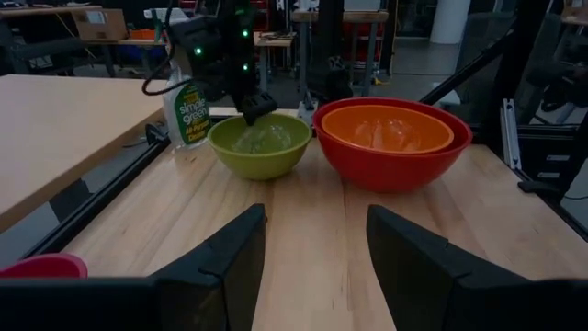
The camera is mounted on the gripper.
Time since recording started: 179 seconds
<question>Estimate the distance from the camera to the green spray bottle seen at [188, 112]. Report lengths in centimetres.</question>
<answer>62.3</answer>
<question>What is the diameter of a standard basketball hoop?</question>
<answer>A standard basketball hoop is 18 inches (about 46 cm) in diameter.</answer>
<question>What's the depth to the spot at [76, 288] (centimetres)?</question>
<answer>3.4</answer>
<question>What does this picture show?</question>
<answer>A wooden tabletop in a workshop-like room holds a green bowl, an orange bowl nested in a red one, and a Simple Green bottle, with a black robot arm reaching over the green bowl and dark gripper fingers in the foreground.</answer>
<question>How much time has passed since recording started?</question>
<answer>179 seconds have passed since recording started.</answer>
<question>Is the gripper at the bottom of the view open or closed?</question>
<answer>The gripper is open.</answer>
